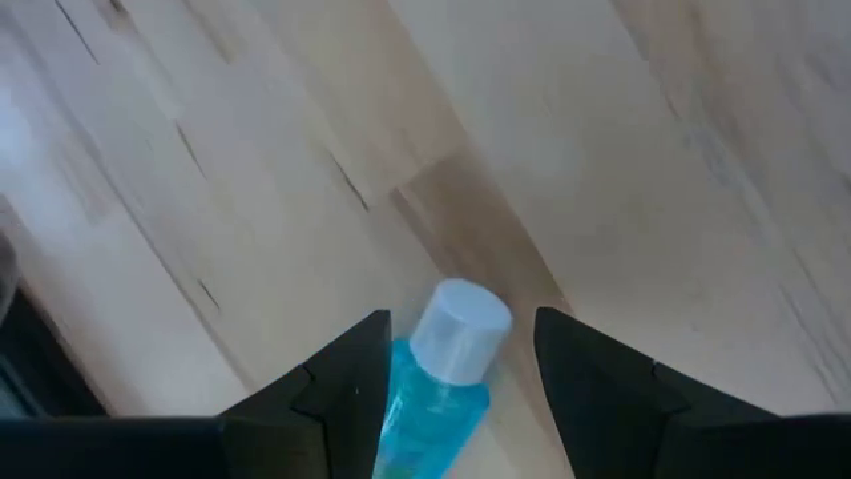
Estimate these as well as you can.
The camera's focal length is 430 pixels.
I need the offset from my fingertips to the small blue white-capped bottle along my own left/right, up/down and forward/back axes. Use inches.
left by 0.3 inches, down by 0.5 inches, forward by 0.0 inches

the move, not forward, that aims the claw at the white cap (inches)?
left by 0.1 inches, down by 0.1 inches

